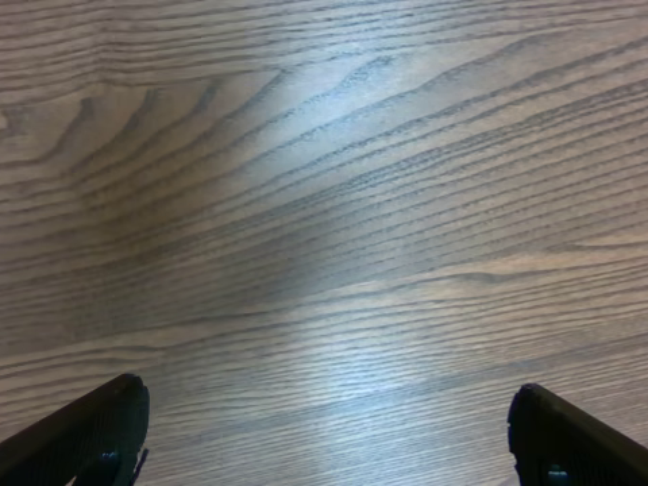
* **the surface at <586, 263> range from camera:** 10.4 in
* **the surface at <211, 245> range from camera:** 9.2 in
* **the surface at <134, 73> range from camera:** 8.2 in
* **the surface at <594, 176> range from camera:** 9.9 in
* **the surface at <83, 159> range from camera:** 8.4 in
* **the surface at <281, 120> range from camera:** 8.7 in
